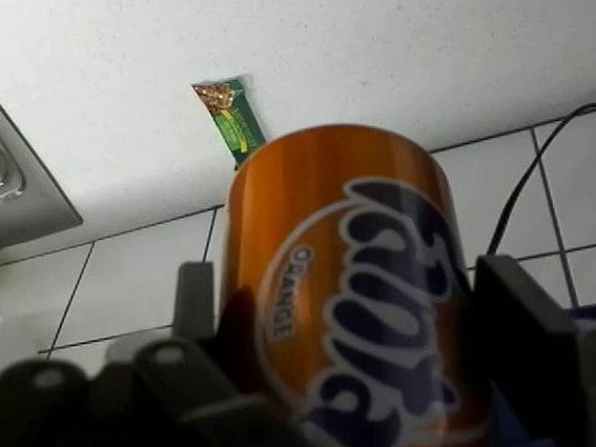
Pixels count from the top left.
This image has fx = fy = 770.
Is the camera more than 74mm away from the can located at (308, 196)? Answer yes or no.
yes
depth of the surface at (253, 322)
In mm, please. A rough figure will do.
roughly 144mm
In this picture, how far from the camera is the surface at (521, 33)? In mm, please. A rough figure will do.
roughly 821mm
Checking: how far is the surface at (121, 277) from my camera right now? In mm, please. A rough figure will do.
roughly 988mm
